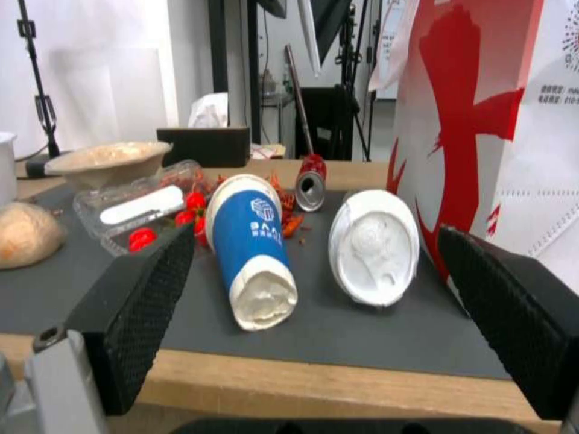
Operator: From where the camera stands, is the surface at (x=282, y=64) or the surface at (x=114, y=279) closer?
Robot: surface at (x=114, y=279)
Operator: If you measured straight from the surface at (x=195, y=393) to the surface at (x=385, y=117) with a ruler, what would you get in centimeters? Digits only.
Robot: 268.2
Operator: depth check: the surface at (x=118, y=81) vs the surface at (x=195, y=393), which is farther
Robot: surface at (x=118, y=81)
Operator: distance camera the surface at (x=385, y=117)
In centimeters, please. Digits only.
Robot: 262.7
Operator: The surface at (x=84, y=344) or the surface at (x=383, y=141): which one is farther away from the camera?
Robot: surface at (x=383, y=141)
